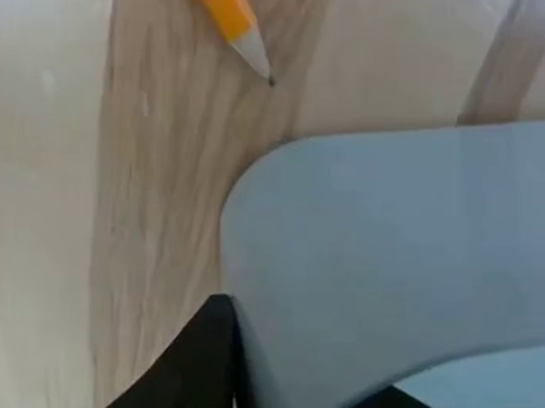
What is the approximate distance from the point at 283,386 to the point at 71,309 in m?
0.09

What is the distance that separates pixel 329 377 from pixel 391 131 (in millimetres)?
87

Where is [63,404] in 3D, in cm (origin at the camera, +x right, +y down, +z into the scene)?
(-6.7, 6.5, 15.4)

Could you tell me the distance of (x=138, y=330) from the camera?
0.15 meters

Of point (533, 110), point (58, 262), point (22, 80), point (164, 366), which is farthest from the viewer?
point (533, 110)

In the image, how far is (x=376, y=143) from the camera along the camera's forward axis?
133 mm

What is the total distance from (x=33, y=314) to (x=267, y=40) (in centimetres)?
9.7

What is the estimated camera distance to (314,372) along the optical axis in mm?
70

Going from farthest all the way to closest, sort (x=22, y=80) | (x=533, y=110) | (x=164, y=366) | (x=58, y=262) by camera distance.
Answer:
1. (x=533, y=110)
2. (x=58, y=262)
3. (x=22, y=80)
4. (x=164, y=366)

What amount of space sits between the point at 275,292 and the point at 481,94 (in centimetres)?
8.3

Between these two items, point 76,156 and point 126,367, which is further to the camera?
point 126,367

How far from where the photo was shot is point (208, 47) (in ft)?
0.38

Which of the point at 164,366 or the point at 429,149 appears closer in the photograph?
the point at 164,366

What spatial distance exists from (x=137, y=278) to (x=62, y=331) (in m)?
0.03

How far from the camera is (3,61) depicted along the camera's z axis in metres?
0.10

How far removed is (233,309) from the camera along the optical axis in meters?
0.10

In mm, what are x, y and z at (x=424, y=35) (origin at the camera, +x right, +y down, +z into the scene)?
(35, -40, 131)

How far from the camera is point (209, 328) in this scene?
0.09 metres

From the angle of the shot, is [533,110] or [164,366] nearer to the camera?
[164,366]

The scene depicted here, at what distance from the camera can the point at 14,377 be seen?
0.14 metres

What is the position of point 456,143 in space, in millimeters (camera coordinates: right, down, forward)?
(45, -15, 137)

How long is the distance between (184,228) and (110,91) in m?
0.04

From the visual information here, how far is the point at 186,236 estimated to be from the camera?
13.8 cm
